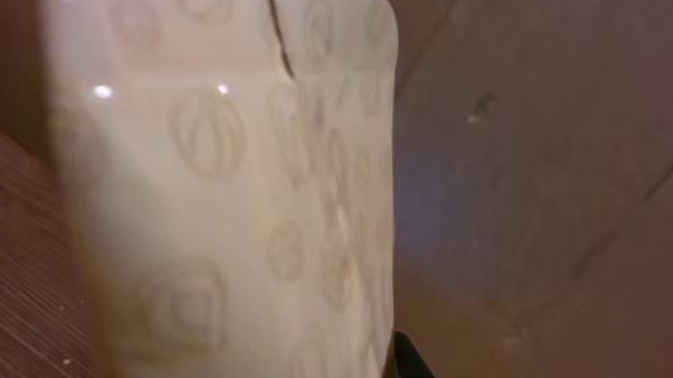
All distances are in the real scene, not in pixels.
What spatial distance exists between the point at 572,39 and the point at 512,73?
32mm

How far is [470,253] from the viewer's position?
0.871 feet

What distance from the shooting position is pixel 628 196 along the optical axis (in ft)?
0.728

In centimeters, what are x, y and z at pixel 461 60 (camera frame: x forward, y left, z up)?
(23.6, -7.0, 7.2)

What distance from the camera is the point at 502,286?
263 mm

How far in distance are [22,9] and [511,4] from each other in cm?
38.7

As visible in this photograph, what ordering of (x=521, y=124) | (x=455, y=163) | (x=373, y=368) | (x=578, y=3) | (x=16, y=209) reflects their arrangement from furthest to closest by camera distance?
1. (x=16, y=209)
2. (x=455, y=163)
3. (x=521, y=124)
4. (x=578, y=3)
5. (x=373, y=368)

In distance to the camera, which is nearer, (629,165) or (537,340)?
(629,165)

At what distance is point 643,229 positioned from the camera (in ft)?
0.731

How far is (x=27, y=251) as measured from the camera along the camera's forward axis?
299 millimetres

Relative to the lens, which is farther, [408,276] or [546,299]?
[408,276]

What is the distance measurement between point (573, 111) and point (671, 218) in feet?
0.250

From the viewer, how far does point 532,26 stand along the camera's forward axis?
0.712 ft

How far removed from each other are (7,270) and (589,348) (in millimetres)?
377

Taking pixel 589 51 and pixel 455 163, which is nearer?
pixel 589 51

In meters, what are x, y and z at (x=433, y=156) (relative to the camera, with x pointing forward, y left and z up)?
(0.258, -0.059, 0.020)

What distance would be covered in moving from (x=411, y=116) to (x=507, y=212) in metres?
0.082

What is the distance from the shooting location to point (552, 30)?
214mm

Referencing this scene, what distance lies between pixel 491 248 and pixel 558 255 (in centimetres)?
3.7

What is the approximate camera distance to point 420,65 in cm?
24.6

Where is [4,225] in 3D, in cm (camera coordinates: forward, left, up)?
(30.8, 24.2, -2.7)

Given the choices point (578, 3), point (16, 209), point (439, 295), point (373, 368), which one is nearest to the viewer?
point (373, 368)

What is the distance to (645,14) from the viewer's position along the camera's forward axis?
19.7 cm
